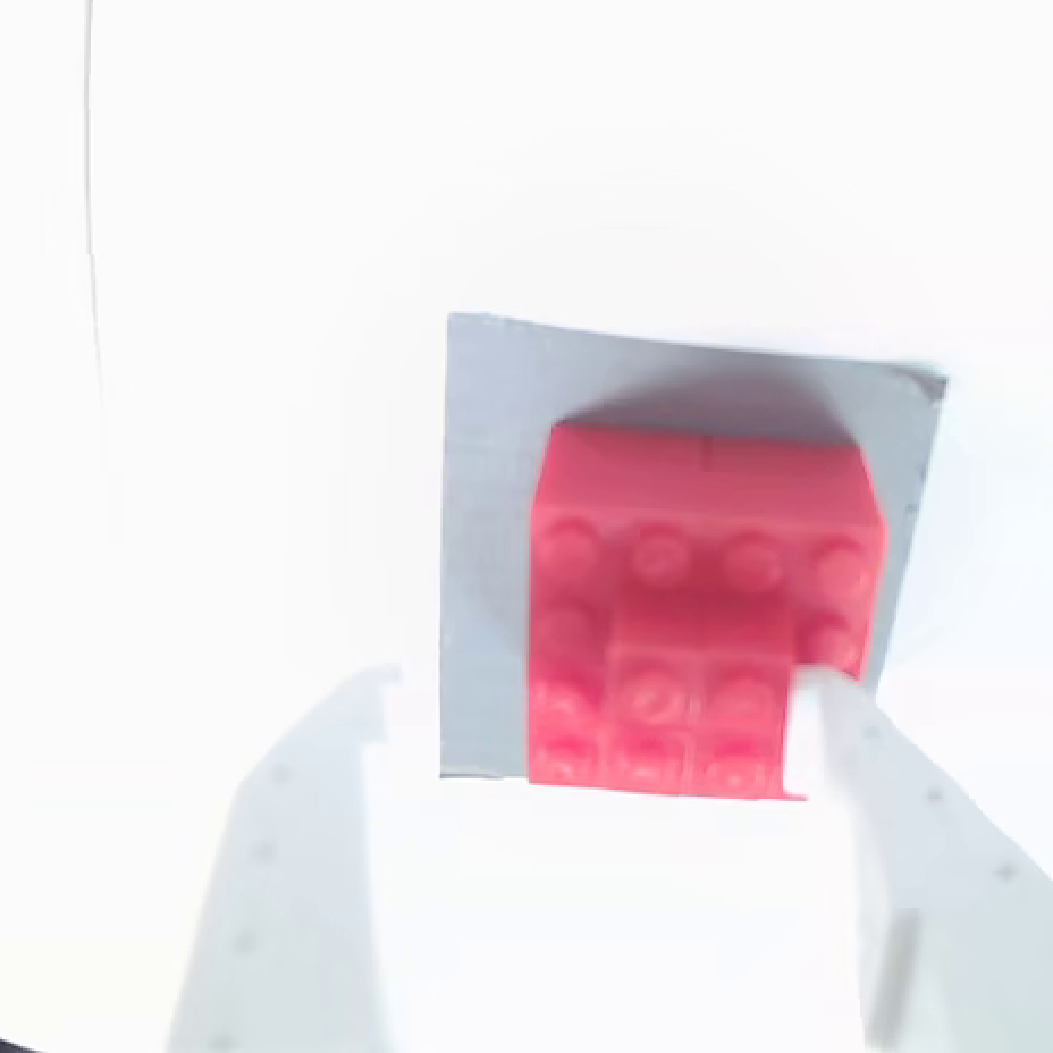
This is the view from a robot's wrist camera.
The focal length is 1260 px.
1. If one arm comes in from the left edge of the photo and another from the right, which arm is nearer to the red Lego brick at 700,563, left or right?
right
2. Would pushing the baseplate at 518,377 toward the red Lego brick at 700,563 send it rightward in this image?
yes
